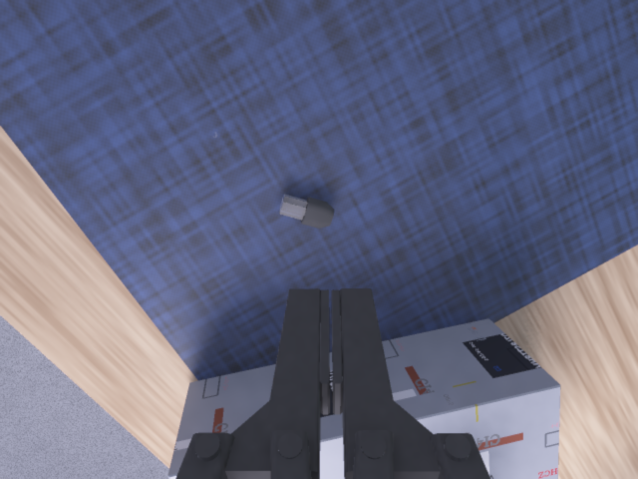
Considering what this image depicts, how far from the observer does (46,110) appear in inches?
9.54

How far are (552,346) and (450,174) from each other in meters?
0.167

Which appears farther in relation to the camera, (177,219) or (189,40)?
(177,219)

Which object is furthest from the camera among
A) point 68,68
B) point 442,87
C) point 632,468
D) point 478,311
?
point 632,468

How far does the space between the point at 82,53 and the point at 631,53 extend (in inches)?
13.02

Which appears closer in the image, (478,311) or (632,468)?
(478,311)

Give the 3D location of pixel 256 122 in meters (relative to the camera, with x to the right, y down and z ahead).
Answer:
(-0.037, -0.070, 0.260)

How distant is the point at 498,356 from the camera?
27.9cm

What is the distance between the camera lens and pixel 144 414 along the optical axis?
308 millimetres

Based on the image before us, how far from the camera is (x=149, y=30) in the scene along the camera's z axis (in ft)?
0.780

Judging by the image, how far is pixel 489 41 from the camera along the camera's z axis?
264 mm

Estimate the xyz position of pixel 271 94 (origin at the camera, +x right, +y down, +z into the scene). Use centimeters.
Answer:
(-2.8, -8.5, 25.6)

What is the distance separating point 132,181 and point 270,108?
9.3cm

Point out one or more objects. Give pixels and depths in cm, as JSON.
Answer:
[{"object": "plug", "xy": [307, 211], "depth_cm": 26.6}, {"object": "box", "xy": [432, 388], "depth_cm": 26.0}]

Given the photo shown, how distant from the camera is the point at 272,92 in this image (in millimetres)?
256

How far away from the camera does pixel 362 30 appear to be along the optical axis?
253 mm

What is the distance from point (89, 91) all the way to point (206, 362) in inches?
7.26

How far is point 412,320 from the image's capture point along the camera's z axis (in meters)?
0.315
